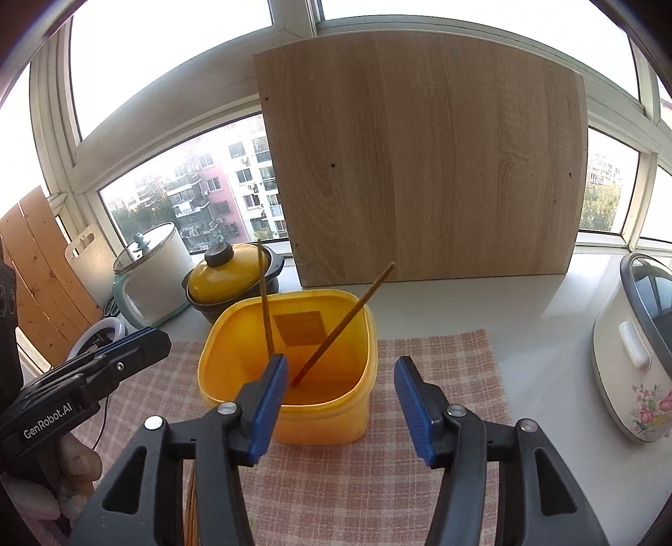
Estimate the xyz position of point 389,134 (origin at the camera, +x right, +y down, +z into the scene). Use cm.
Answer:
(7.1, -21.7, 30.4)

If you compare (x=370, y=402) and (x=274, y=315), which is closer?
(x=274, y=315)

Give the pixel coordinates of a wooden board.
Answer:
(423, 169)

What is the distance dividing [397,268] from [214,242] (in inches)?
17.66

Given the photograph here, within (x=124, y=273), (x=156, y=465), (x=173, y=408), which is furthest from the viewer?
(x=124, y=273)

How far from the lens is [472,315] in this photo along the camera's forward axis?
1.189 ft

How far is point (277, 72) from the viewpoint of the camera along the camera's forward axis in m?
0.259

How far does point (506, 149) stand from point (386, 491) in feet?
1.558

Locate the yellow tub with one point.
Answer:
(361,403)

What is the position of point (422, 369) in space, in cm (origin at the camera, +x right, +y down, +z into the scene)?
(10.8, 10.1, 31.0)

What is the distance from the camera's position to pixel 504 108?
248 mm

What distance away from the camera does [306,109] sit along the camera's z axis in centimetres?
29.3

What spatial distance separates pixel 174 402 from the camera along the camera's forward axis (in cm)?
31.2

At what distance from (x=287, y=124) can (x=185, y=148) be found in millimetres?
287

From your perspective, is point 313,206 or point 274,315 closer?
point 274,315

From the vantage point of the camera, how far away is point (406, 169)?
332mm

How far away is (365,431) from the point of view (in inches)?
10.09

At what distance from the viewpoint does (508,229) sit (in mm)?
359

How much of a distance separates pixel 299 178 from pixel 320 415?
0.323 m
